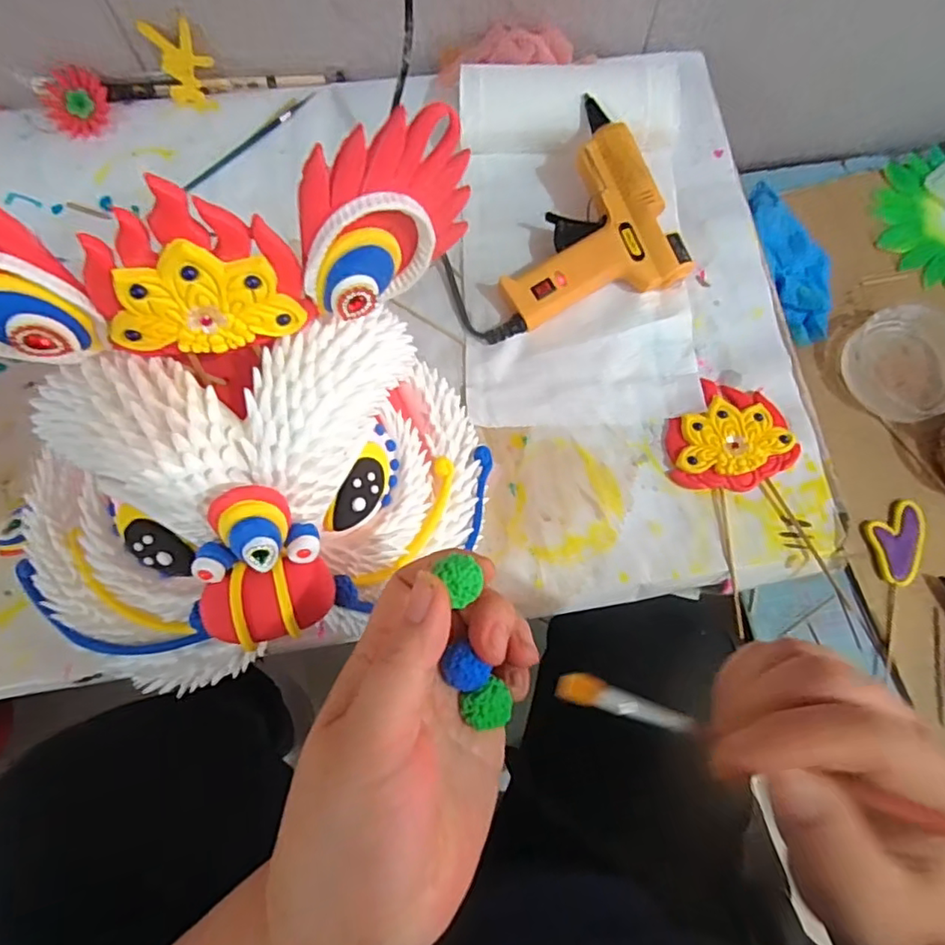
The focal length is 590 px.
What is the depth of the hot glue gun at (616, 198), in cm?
41.1
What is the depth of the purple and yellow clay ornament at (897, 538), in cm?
51.2
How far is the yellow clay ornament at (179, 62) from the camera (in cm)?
44.7
